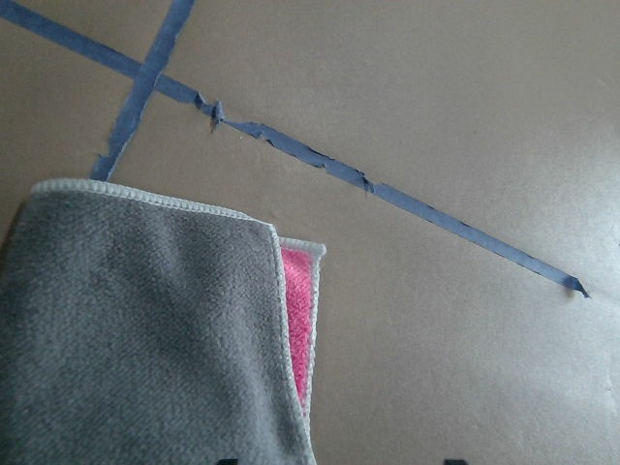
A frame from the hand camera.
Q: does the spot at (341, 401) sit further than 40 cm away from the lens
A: no
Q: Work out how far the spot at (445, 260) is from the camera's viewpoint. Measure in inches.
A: 10.9 in
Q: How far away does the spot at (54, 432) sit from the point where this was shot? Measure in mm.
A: 153 mm
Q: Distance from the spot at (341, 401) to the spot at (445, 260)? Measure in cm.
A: 10.9 cm
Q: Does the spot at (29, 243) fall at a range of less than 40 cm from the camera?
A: yes
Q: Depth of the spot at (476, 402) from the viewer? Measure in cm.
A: 26.1 cm
